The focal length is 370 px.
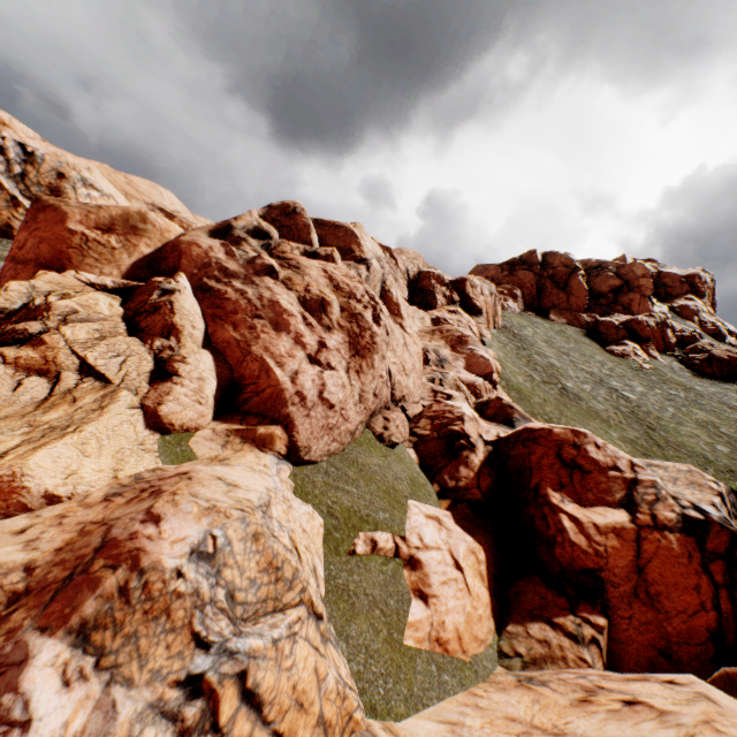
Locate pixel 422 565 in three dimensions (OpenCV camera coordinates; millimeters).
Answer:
(1348, 4970, 9273)

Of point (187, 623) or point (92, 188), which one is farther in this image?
point (92, 188)

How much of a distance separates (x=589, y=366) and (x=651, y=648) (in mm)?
38682

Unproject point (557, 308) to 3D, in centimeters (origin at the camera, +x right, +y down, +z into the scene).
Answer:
(2974, -949, 5784)

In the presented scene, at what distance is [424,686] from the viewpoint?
7.38 metres

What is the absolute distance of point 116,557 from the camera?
4.58m

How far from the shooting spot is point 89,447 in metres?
7.20

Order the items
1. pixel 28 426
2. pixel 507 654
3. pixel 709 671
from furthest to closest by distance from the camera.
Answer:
pixel 709 671
pixel 507 654
pixel 28 426

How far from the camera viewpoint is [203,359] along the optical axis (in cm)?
1013

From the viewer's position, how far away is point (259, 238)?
14719 millimetres

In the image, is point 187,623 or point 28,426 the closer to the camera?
point 187,623

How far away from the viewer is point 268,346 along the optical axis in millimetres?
10867

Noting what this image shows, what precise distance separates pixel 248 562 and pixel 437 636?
541 cm

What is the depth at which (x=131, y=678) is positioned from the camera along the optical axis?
3.80 meters

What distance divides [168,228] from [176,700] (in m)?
13.1

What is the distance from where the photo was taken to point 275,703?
15.1ft

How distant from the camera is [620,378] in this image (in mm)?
42500

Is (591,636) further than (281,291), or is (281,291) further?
(281,291)

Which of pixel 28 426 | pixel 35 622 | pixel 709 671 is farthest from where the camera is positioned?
pixel 709 671

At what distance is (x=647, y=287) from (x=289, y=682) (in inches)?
3034

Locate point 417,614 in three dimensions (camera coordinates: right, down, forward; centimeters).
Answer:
(111, 557, 835)

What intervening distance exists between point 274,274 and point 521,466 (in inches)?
421

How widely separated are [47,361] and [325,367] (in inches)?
260
